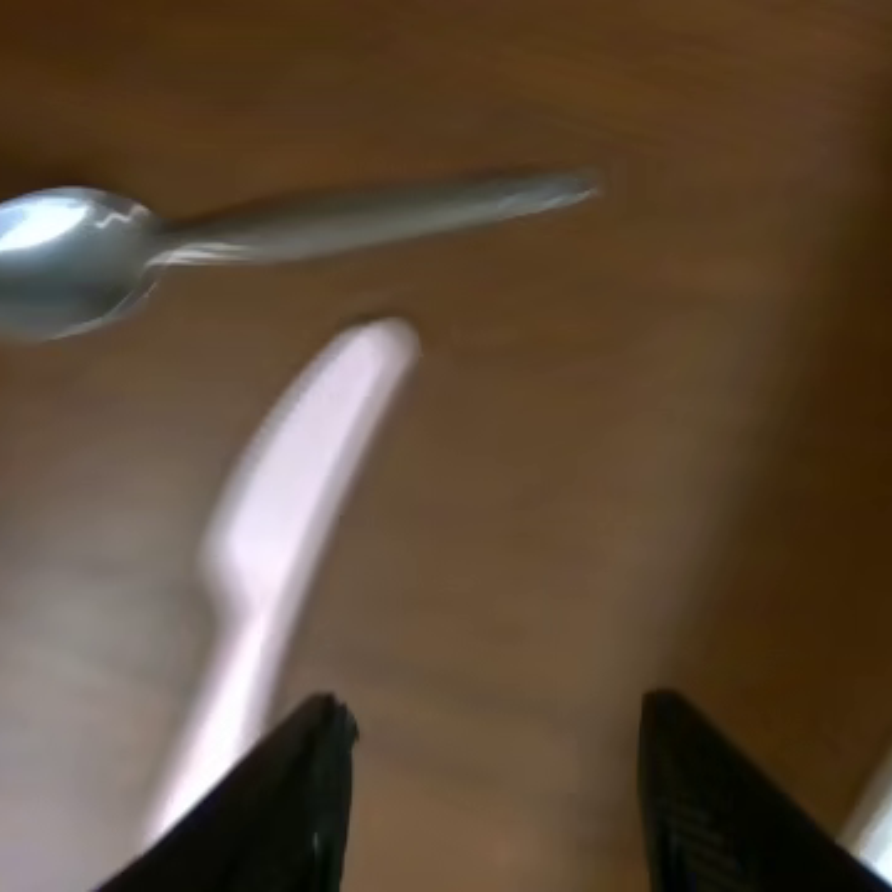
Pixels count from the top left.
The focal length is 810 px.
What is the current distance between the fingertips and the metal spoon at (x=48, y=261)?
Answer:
About 14.6 cm
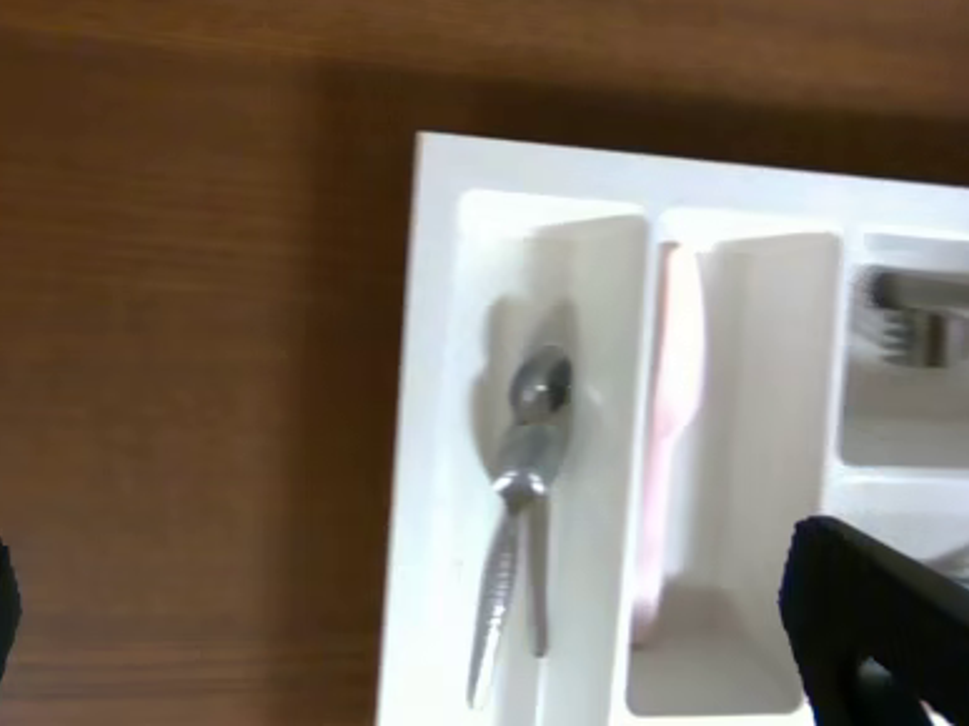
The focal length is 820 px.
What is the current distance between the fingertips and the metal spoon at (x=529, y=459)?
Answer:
About 26.5 cm
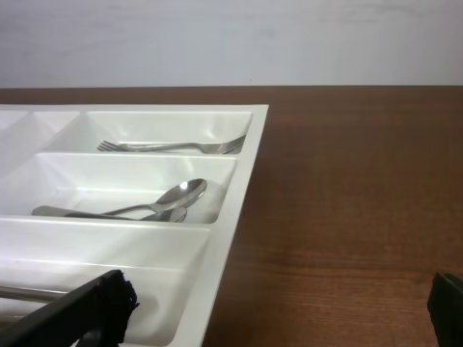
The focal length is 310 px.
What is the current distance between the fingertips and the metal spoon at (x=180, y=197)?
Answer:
About 25.7 cm
